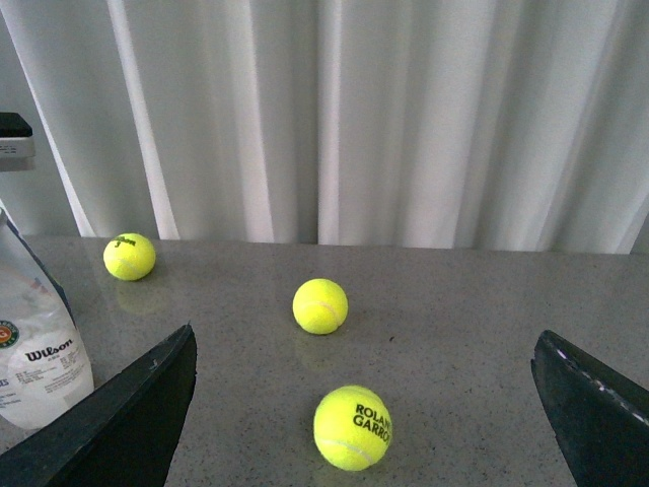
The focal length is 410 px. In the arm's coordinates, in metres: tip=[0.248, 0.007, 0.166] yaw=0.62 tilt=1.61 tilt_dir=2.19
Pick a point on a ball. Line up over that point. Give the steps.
Ball: at (352, 423)
Spot straight below the gripper: below the picture
Error right in the picture: about 0.008 m
Error up in the picture: about 0.143 m
Picture right, in the arm's axes = (cos(yaw), sin(yaw)) = (cos(0.62), sin(0.62)) = (0.814, 0.581)
Picture up, in the arm's axes = (-sin(yaw), cos(yaw)) = (-0.581, 0.814)
Move = error right * picture right + error up * picture up = 0.008 * (0.814, 0.581) + 0.143 * (-0.581, 0.814) = (-0.077, 0.121) m
Goal = tip + move = (0.248, 0.007) + (-0.077, 0.121) = (0.171, 0.128) m
Distance to move = sqrt((-0.077)^2 + 0.121^2) = 0.143 m
Lined up before the move (within 0.02 m)? 0.143 >= 0.02, so no
